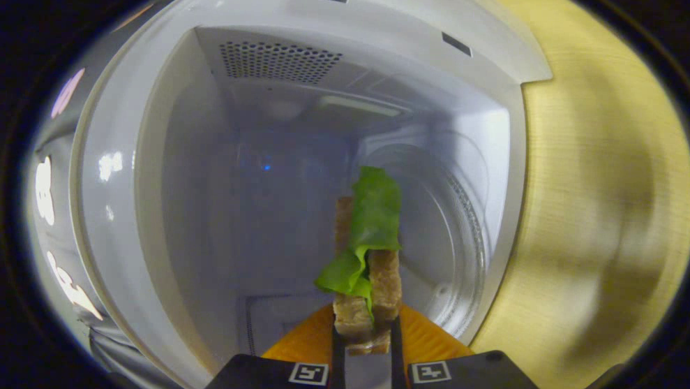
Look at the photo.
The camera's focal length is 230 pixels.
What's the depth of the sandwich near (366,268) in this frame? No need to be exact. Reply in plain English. Depth: 4 inches.
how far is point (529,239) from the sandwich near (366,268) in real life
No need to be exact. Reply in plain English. Just about 6 inches.
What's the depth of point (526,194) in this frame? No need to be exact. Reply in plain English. About 5 inches from the camera.
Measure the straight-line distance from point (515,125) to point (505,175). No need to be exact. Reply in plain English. Straight line: 2 inches.
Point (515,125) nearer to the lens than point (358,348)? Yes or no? no
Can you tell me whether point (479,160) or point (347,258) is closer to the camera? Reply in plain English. Point (347,258) is closer to the camera.
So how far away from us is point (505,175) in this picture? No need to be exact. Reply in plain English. The depth is 5 inches.
